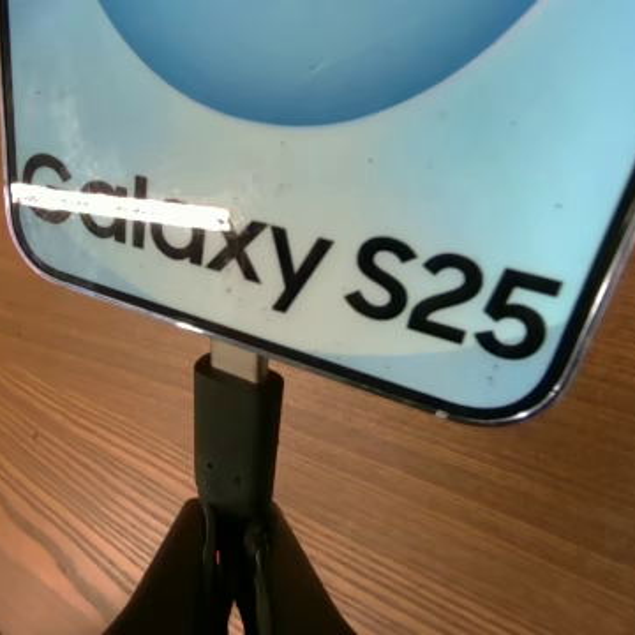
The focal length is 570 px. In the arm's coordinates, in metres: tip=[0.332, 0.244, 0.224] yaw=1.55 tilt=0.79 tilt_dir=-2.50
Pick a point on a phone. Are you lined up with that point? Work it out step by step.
Phone: at (346, 141)
Going straight down, the gripper lands at: (476, 451)
Error right in the image ≈ 0.035 m, after correcting for the viewing angle (in raw pixels, the point is left of the landing spot)
Error up in the image ≈ 0.045 m
Image right, in the arm's axes = (cos(yaw), sin(yaw)) = (cos(1.55), sin(1.55)) = (0.021, 1.000)
Image up, in the arm's axes = (-sin(yaw), cos(yaw)) = (-1.000, 0.021)
Move = error right · image right + error up · image up = 0.035 · (0.021, 1.000) + 0.045 · (-1.000, 0.021) = (-0.044, 0.036) m
Goal = tip + move = (0.332, 0.244) + (-0.044, 0.036) = (0.288, 0.280) m
Distance to move = √((-0.044)² + 0.036²) = 0.057 m
Lined up (within 0.02 m)? 0.057 ≥ 0.02, so no
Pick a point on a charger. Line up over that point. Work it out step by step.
Charger: at (237, 434)
Going straight down, the gripper lands at: (476, 451)
Error right in the image ≈ 0.009 m, after correcting for the viewing angle (in raw pixels, the point is left of the landing spot)
Error up in the image ≈ 0.015 m
Image right, in the arm's axes = (cos(yaw), sin(yaw)) = (cos(1.55), sin(1.55)) = (0.021, 1.000)
Image up, in the arm's axes = (-sin(yaw), cos(yaw)) = (-1.000, 0.021)
Move = error right · image right + error up · image up = 0.009 · (0.021, 1.000) + 0.015 · (-1.000, 0.021) = (-0.015, 0.009) m
Goal = tip + move = (0.332, 0.244) + (-0.015, 0.009) = (0.317, 0.253) m
Distance to move = √((-0.015)² + 0.009²) = 0.017 m
Lined up already (within 0.02 m)? 0.017 < 0.02, so yes
